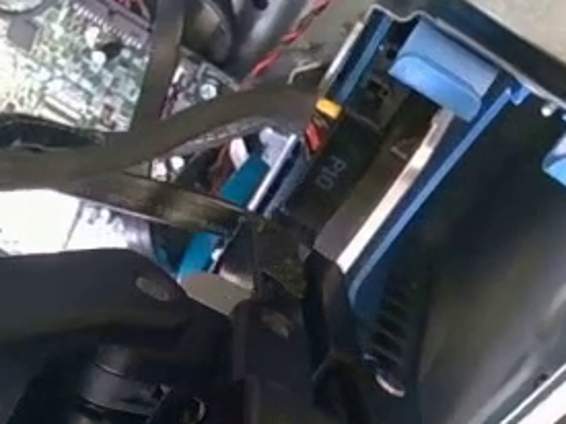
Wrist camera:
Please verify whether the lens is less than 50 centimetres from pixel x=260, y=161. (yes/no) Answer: Yes
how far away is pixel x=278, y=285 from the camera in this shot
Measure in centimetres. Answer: 13.6 centimetres
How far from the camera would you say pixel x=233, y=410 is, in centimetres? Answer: 9.7 centimetres
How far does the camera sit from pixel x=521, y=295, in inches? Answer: 8.1 inches
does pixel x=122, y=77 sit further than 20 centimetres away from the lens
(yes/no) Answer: Yes
